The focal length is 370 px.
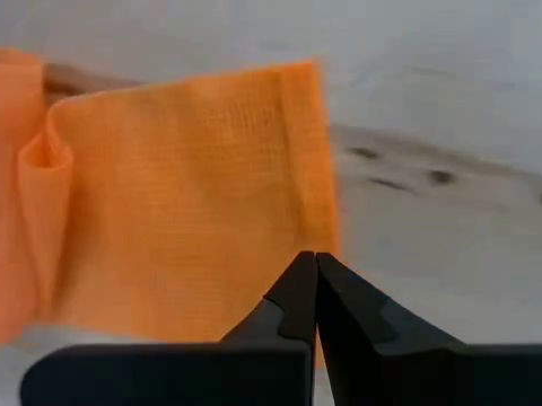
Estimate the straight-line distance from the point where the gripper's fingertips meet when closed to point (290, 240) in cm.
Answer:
1.3

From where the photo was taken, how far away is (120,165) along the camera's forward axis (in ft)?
0.431

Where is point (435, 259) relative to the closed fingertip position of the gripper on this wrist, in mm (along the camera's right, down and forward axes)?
(34, -2, -4)

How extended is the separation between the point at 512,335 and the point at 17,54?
191 millimetres

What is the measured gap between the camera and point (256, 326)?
0.210ft

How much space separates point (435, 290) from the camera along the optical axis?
10.7 cm

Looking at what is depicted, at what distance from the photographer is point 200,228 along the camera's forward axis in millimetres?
127

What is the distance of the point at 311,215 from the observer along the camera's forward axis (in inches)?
4.40

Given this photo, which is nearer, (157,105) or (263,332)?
(263,332)

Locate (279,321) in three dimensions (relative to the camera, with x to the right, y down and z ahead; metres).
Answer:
(0.002, 0.021, 0.066)

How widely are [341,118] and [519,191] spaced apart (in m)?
0.050

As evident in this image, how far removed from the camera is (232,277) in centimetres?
12.8

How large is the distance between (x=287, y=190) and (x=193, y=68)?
0.049 meters

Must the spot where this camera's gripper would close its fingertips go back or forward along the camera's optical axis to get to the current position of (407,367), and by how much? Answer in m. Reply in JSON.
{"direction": "back", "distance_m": 0.063}

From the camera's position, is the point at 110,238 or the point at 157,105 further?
the point at 110,238

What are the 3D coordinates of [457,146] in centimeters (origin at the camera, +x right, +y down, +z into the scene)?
(4.9, -1.5, 9.5)

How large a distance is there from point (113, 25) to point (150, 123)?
35 millimetres

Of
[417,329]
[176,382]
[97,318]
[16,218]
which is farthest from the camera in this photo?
[97,318]

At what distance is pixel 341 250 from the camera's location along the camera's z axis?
115 millimetres

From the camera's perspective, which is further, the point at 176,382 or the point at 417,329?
the point at 417,329

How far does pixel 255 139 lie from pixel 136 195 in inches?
2.06

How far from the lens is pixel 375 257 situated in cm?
11.2

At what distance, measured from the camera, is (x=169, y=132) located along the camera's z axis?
120 mm

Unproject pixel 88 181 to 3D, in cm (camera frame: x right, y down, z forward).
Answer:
(-6.7, -0.8, 13.7)

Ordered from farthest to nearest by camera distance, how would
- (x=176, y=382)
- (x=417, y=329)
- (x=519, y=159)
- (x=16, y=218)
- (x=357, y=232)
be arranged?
(x=16, y=218), (x=357, y=232), (x=519, y=159), (x=417, y=329), (x=176, y=382)

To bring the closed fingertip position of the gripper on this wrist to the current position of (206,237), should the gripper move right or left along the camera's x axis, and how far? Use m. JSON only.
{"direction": "left", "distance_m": 0.036}

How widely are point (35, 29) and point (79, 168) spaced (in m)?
0.053
